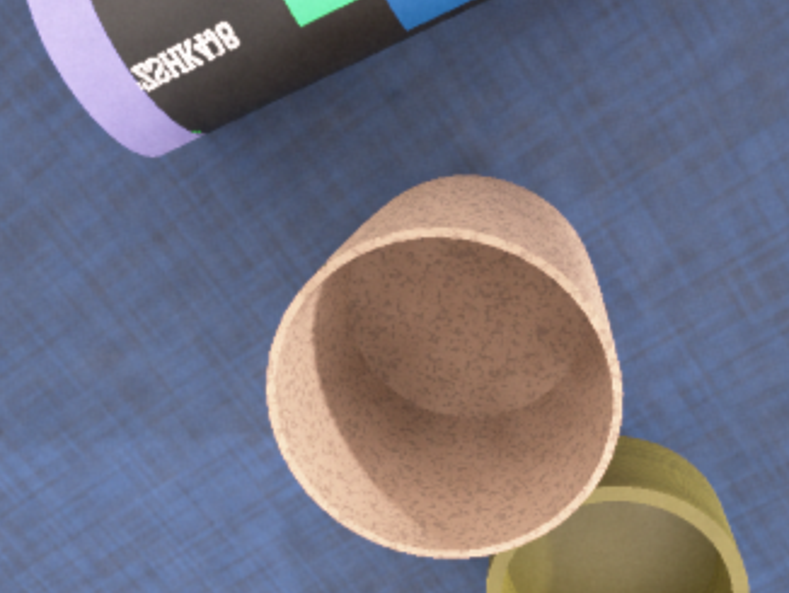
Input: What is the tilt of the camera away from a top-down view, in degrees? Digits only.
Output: 19
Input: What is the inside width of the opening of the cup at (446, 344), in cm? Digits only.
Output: 8
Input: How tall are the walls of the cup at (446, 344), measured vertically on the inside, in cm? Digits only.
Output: 8
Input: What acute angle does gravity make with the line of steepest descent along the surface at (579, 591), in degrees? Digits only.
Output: 90
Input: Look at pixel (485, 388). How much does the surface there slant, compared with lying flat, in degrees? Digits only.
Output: 0
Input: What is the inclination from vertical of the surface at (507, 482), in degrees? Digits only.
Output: 1
